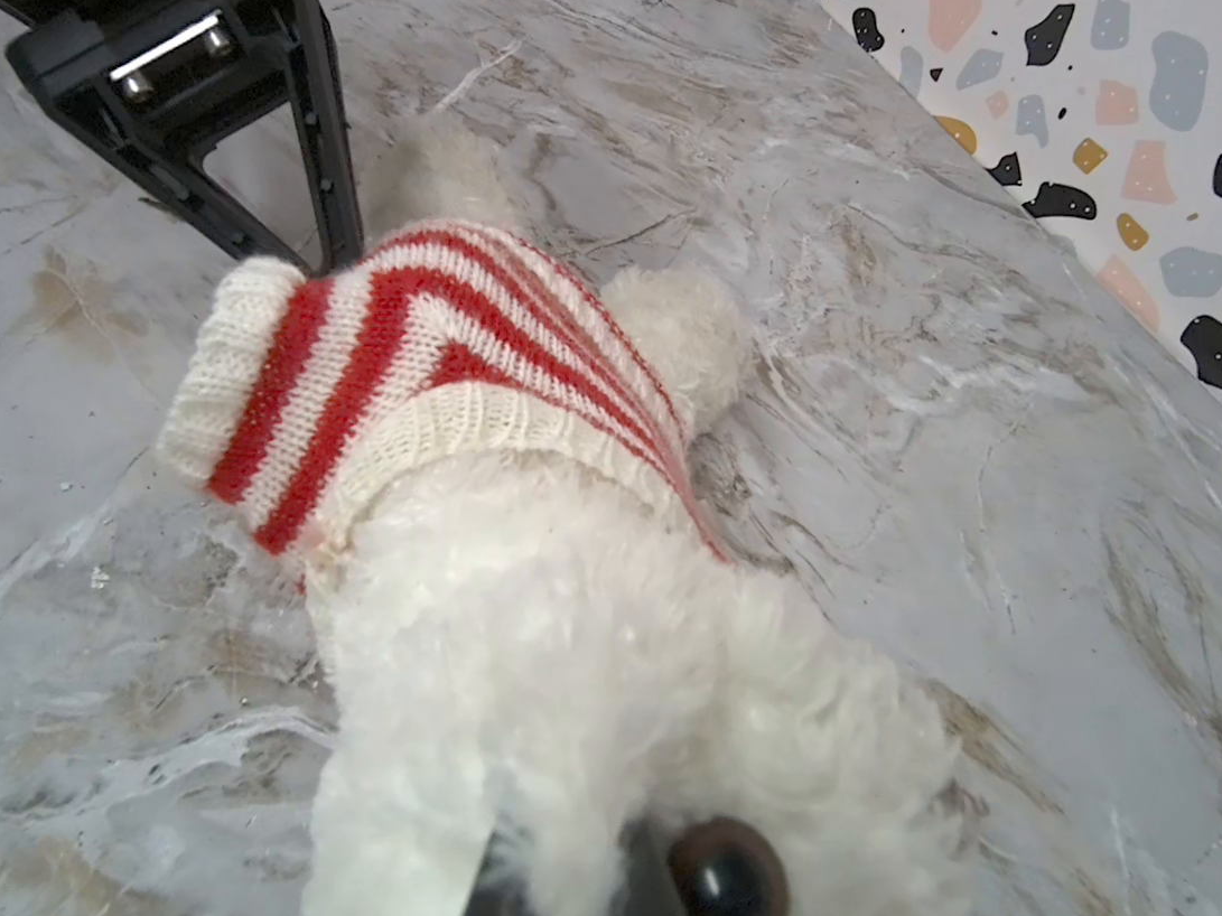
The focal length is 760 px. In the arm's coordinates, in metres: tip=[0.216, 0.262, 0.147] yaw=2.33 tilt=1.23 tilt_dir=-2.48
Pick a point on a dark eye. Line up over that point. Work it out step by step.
Dark eye: pixel (729, 888)
Spot straight below the gripper: (562, 830)
Error right in the picture ≈ 0.018 m
Error up in the picture ≈ -0.007 m
Picture right, in the arm's axes = (cos(yaw), sin(yaw)) = (cos(2.33), sin(2.33)) = (-0.688, 0.725)
Picture up, in the arm's axes = (-sin(yaw), cos(yaw)) = (-0.725, -0.688)
Move = error right × picture right + error up × picture up = 0.018 × (-0.688, 0.725) + (-0.007) × (-0.725, -0.688) = (-0.007, 0.018) m
Goal = tip + move = (0.216, 0.262) + (-0.007, 0.018) = (0.209, 0.280) m
Length of the move = √((-0.007)² + 0.018²) = 0.019 m
Already lined up (within 0.02 m)? 0.019 < 0.02, so yes
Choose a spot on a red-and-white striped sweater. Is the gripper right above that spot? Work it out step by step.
Red-and-white striped sweater: pixel (444, 365)
Spot straight below the gripper: (562, 830)
Error right in the picture ≈ -0.021 m
Error up in the picture ≈ 0.091 m
Picture right, in the arm's axes = (cos(yaw), sin(yaw)) = (cos(2.33), sin(2.33)) = (-0.688, 0.725)
Picture up, in the arm's axes = (-sin(yaw), cos(yaw)) = (-0.725, -0.688)
Move = error right × picture right + error up × picture up = -0.021 × (-0.688, 0.725) + 0.091 × (-0.725, -0.688) = (-0.052, -0.078) m
Goal = tip + move = (0.216, 0.262) + (-0.052, -0.078) = (0.164, 0.184) m
Length of the move = √((-0.052)² + (-0.078)²) = 0.094 m
Lined up (within 0.02 m)? 0.094 ≥ 0.02, so no
